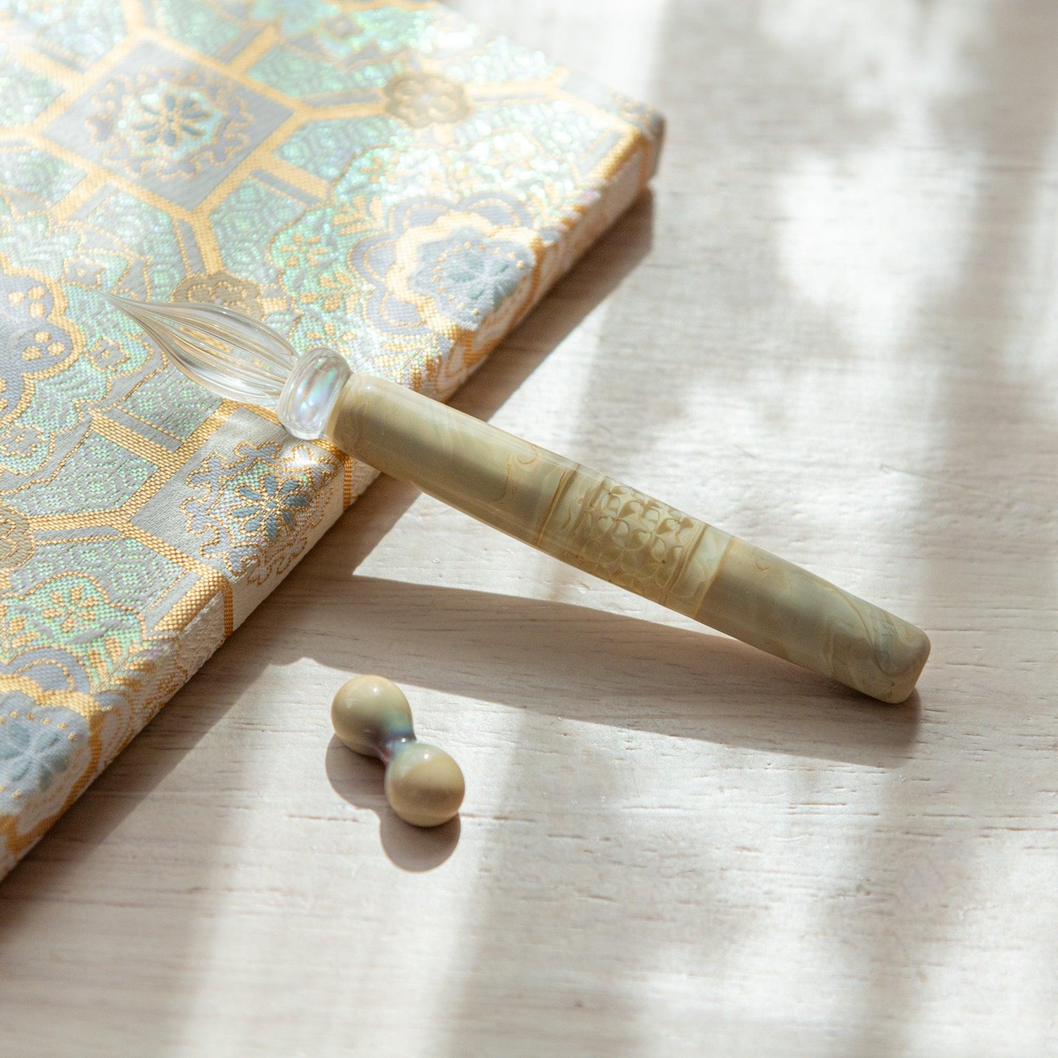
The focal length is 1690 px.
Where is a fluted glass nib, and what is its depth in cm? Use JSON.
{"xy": [218, 347], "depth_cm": 25.0}
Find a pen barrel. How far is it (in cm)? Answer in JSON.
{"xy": [627, 540], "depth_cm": 23.4}
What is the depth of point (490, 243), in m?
0.27
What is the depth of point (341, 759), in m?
0.23
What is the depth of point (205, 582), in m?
0.23
